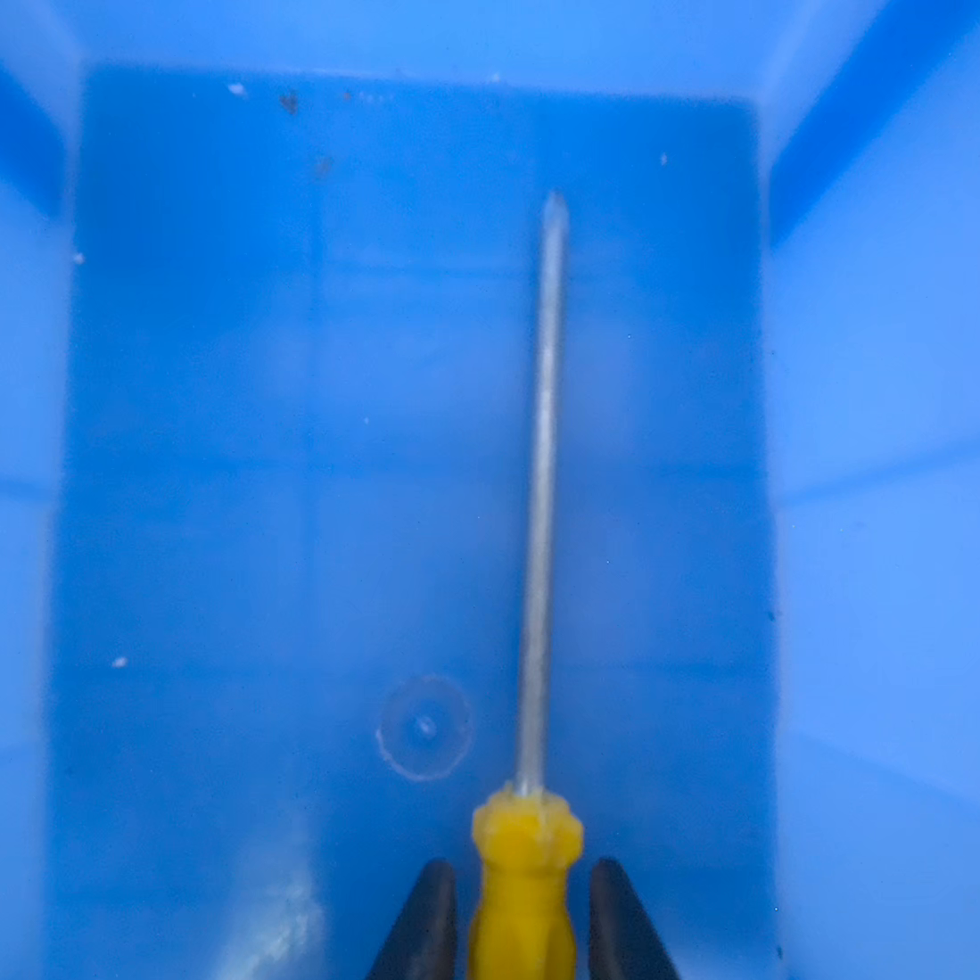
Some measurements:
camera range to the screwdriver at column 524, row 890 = 9 cm
